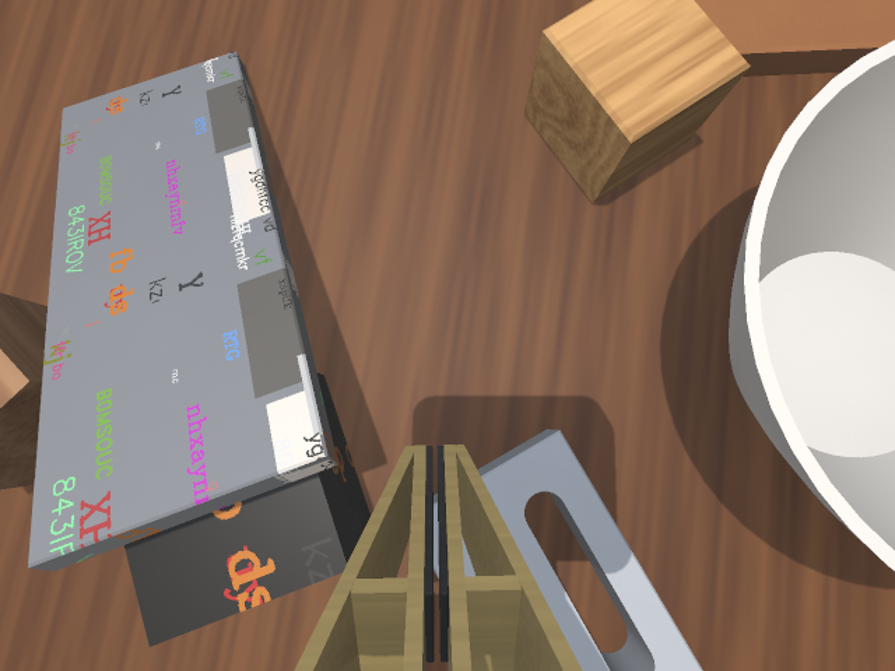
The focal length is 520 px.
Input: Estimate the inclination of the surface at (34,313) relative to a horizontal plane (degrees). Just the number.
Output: 90
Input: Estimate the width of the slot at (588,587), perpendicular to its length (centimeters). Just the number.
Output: 1.1
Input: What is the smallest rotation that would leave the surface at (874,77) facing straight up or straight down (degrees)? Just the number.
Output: 70
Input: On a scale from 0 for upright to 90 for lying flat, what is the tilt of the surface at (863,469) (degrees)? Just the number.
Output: 28
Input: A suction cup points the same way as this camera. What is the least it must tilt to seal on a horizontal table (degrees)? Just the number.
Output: 10
